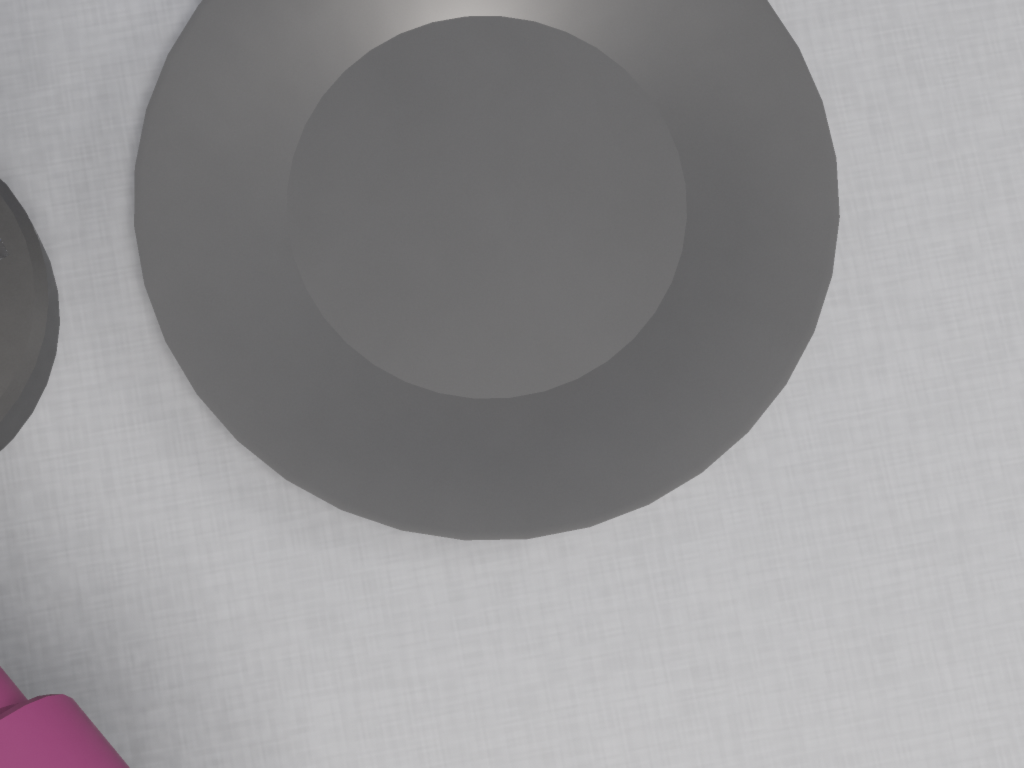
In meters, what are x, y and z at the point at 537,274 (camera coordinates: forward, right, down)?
(0.870, 0.009, -0.039)

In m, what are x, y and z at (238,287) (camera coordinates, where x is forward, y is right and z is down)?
(0.858, -0.095, -0.034)

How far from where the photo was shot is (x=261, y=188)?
0.871 metres

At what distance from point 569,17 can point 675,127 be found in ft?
0.183

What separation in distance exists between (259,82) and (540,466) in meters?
0.170

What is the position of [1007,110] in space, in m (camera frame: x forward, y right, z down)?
(0.894, 0.179, -0.099)

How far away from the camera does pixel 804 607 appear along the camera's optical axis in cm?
85.0

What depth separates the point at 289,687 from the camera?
32.98 inches

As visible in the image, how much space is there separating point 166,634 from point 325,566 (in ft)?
0.192

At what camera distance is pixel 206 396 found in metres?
0.842

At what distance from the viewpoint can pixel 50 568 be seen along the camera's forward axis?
2.770ft

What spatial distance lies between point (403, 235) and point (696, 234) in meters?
0.104

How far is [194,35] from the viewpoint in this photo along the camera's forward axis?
2.860 ft

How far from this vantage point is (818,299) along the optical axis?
33.74 inches

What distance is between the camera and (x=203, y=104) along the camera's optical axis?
0.869 meters

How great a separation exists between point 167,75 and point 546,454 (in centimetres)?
18.9

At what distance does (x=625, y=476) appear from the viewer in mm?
843

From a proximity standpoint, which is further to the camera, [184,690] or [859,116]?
[859,116]

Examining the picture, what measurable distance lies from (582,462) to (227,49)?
0.194 meters
